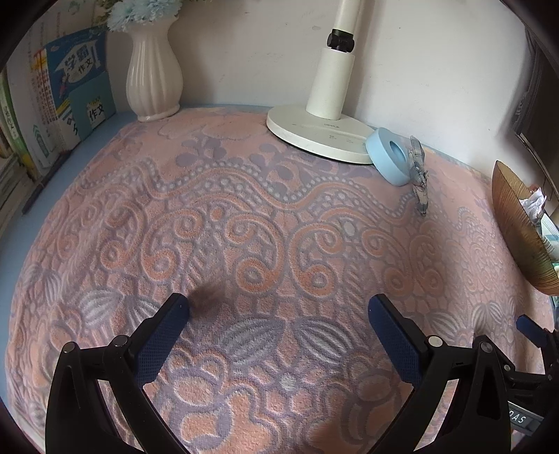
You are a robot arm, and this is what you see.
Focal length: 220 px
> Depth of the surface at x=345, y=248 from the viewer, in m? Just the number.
0.145
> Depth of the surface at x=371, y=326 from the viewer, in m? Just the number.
0.112
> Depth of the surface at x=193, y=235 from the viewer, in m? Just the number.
0.134
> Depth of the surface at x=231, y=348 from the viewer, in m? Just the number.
0.098
